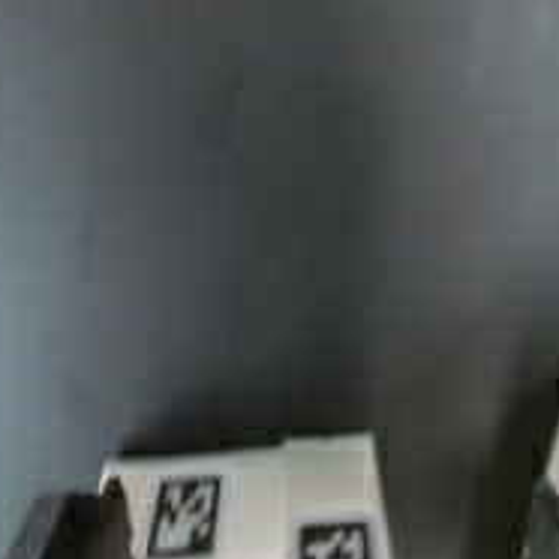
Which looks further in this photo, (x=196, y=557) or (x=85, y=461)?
(x=85, y=461)

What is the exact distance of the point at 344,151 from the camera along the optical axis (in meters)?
0.145

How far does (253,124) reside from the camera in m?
0.144

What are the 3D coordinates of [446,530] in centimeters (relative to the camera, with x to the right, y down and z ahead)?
(6.0, 5.1, 17.0)

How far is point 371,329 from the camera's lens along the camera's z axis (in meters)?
0.156

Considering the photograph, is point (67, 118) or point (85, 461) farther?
point (85, 461)

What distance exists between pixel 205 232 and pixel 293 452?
1.99 inches

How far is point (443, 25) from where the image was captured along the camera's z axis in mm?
137

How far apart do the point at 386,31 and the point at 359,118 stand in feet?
0.052

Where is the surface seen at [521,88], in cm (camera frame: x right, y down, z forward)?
(7.2, -3.2, 14.0)

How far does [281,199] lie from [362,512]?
0.059 metres

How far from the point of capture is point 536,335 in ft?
0.507

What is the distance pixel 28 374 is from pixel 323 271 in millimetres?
100

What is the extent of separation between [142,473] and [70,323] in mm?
36

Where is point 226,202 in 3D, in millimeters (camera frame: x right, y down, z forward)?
(-16, -14, 149)

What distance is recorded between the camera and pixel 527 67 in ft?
0.454

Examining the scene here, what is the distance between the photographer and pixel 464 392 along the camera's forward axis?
0.159 meters

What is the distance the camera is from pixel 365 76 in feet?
0.460

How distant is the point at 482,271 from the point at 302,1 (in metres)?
0.075

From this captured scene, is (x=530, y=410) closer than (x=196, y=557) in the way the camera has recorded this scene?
No

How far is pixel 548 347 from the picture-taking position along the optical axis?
15.5cm
